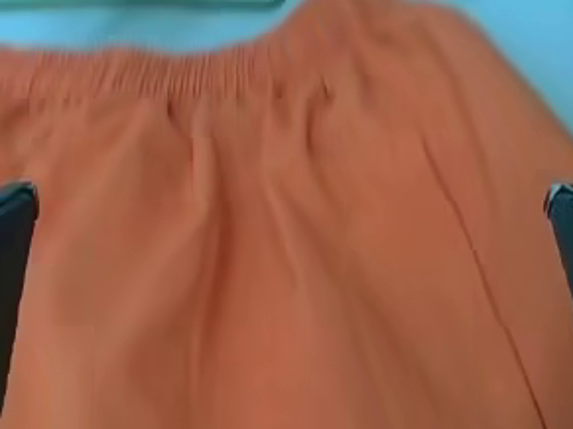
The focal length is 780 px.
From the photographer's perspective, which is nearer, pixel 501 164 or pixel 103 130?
pixel 501 164

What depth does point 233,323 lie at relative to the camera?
0.250 meters

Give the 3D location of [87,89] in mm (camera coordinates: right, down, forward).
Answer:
(-88, -55, 336)

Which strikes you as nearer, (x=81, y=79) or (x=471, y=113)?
(x=471, y=113)

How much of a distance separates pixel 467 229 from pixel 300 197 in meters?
0.058

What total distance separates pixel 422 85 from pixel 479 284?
0.074m

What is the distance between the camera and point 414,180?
0.255m

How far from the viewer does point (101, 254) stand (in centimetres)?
27.0

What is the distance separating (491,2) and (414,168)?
0.328 ft

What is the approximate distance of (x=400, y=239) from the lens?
0.250 m

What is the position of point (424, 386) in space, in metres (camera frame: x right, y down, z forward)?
(0.037, 0.047, 0.222)

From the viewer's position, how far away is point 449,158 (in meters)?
0.250

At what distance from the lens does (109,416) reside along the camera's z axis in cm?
23.5

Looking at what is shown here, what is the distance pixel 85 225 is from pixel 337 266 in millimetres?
94

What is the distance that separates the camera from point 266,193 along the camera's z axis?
0.893ft

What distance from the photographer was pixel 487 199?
23.5 centimetres

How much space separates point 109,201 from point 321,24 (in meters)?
0.109

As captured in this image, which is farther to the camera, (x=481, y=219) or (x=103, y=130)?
(x=103, y=130)

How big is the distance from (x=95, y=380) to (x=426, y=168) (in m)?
0.124

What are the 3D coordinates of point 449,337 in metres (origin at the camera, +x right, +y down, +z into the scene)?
(0.046, 0.035, 0.229)

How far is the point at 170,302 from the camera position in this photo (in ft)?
0.842
